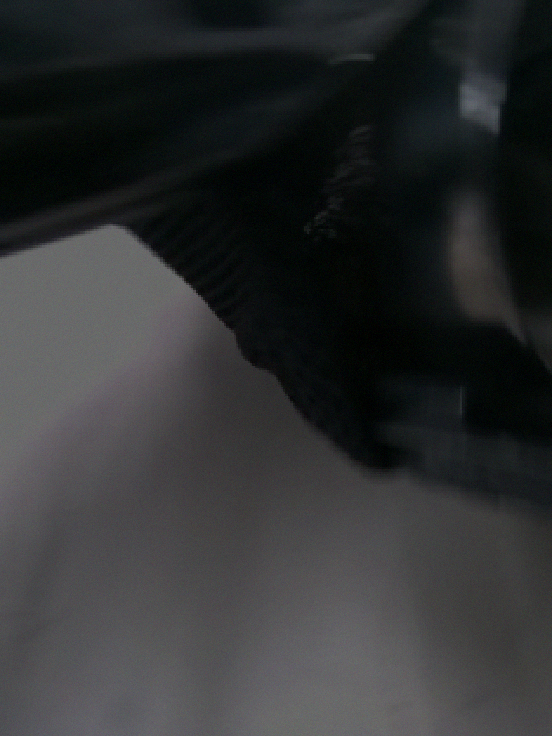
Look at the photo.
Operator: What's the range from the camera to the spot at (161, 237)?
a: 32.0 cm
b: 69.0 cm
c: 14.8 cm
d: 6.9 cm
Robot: d
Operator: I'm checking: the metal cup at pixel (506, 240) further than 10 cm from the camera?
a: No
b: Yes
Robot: a
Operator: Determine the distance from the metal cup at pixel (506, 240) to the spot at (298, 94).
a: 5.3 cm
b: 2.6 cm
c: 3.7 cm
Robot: c
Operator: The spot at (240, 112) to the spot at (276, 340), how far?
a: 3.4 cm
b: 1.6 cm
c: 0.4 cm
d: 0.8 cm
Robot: a
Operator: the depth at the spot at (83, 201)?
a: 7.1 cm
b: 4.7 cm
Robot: a
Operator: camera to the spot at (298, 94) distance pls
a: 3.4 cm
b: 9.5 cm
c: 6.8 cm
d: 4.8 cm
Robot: c
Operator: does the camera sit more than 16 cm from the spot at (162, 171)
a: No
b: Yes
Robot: a
